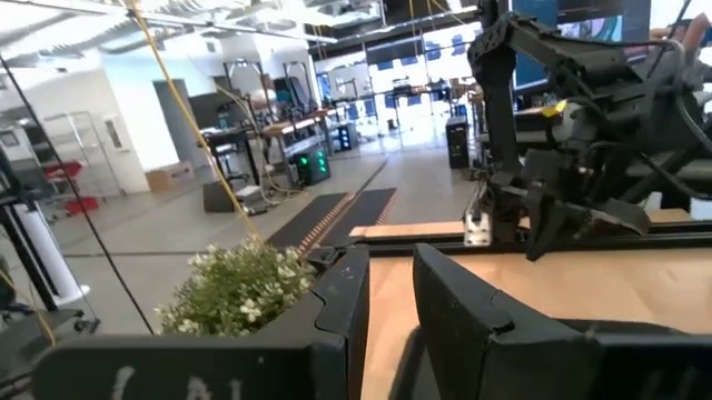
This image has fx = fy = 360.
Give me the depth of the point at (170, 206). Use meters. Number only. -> 4.86
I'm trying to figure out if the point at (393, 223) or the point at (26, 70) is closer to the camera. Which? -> point at (393, 223)
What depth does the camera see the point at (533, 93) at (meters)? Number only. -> 0.98
